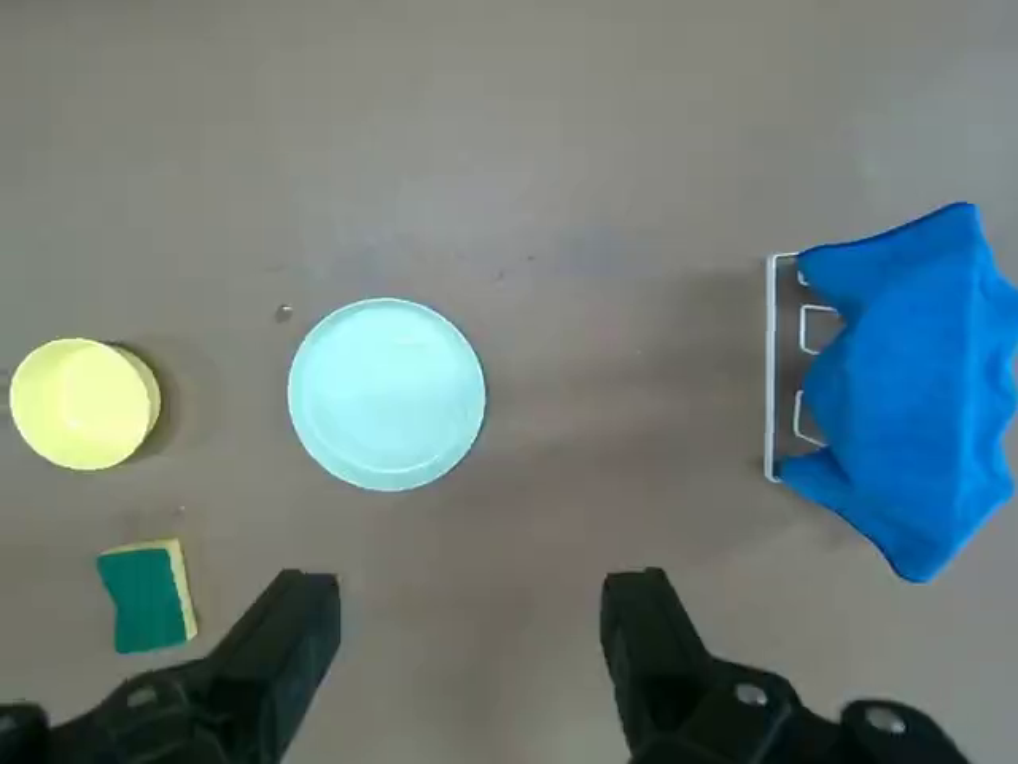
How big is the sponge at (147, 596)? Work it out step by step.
Real size ≈ 10.9 cm
Edge pixels: (137, 544), (157, 648)
Apparent size = √((157 − 137)² + (648 − 544)²) = 106 px
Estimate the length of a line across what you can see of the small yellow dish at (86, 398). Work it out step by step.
Real size ≈ 11.8 cm
Edge pixels: (65, 467), (100, 343)
Apparent size = √((100 − 65)² + (467 − 343)²) = 129 px
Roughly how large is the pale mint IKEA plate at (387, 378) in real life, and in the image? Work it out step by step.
Real size ≈ 18.3 cm
Edge pixels: (288, 394), (484, 394)
Apparent size = 484 − 288 = 196 px
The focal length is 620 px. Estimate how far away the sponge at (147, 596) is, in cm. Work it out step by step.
Distance = focal length × real size / apparent size = 620 × 10.9 / 106 = 63.8 cm
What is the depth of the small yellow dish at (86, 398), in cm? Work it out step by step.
Distance = focal length × real size / apparent size = 620 × 11.8 / 129 = 56.7 cm
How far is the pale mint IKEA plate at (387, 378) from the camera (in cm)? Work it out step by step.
Distance = focal length × real size / apparent size = 620 × 18.3 / 196 = 57.9 cm
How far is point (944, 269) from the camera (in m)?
0.441
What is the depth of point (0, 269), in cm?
56.1
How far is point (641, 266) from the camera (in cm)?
59.0
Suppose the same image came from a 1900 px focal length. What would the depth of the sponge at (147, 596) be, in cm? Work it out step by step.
Distance = focal length × real size / apparent size = 1900 × 10.9 / 106 = 195.4 cm
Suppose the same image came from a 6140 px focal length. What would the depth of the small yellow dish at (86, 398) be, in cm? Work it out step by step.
Distance = focal length × real size / apparent size = 6140 × 11.8 / 129 = 561.6 cm
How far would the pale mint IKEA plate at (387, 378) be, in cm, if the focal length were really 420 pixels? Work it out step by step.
Distance = focal length × real size / apparent size = 420 × 18.3 / 196 = 39.2 cm
